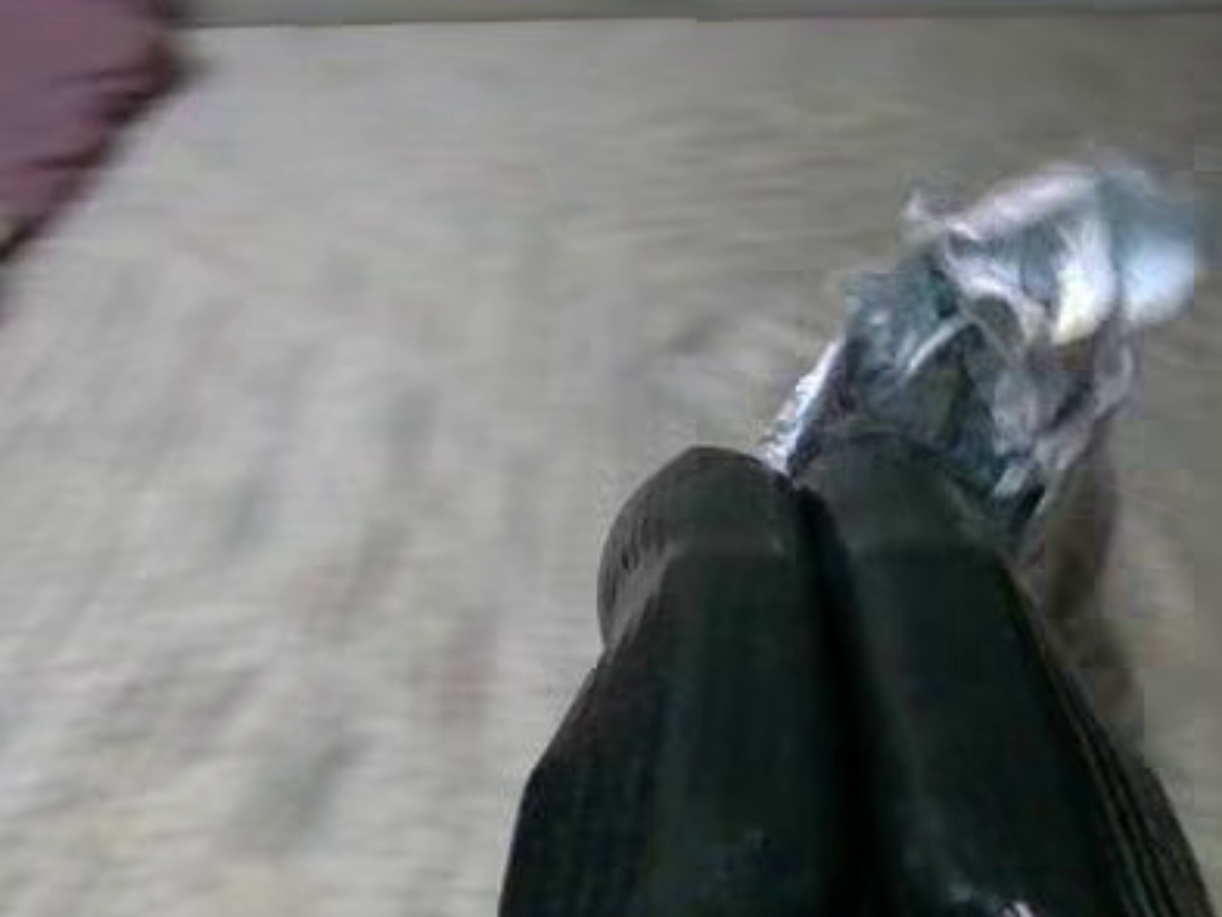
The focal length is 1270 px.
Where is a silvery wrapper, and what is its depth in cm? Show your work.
Location: (984, 349)
Endpoints: (884, 271), (1111, 413)
Apparent size = √((1111 - 884)² + (413 - 271)²) = 268 px
Actual size ≈ 2.5 cm
Depth = focal length × actual size / apparent size = 1270 × 2.5 / 268 = 11.8 cm
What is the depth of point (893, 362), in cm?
11.5
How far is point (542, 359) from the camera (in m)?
0.786
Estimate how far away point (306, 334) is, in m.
0.811
